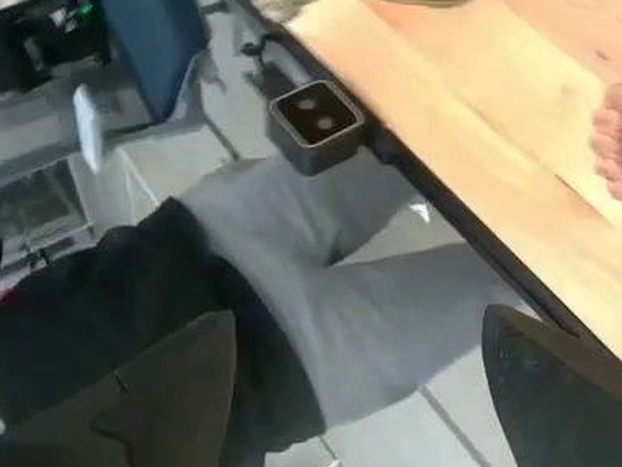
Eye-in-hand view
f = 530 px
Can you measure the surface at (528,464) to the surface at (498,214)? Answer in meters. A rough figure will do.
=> 0.21 m
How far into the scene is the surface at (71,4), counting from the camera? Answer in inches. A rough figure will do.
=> 26 in
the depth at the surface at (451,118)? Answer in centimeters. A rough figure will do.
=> 27 cm
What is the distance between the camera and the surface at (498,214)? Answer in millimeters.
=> 277 mm
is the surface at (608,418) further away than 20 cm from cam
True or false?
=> False
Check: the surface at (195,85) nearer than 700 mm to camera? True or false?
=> False
